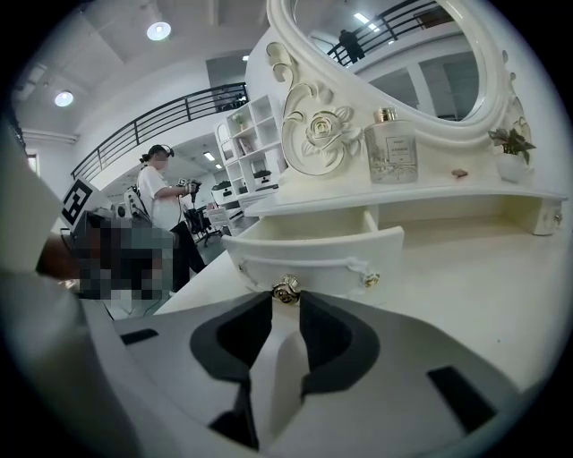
**Question:** Estimate the real-world distance between point x=197, y=131 and the gold knob near x=285, y=289. Roughly is fine.
**Answer:** approximately 386 centimetres

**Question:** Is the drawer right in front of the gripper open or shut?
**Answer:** The drawer is open.

**Question:** Find the distance between point x=189, y=134 and point x=332, y=133. Roughly is fine.
**Answer:** approximately 377 centimetres

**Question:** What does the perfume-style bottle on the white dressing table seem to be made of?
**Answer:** Clear glass

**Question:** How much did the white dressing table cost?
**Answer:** I can't tell the dressing table's price from the photo.

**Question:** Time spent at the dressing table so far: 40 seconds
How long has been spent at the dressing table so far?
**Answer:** So far, 40 seconds have been spent at the dressing table.

**Question:** Depth estimate for the gold knob near x=285, y=289, please. Roughly is fine.
**Answer:** approximately 11 centimetres

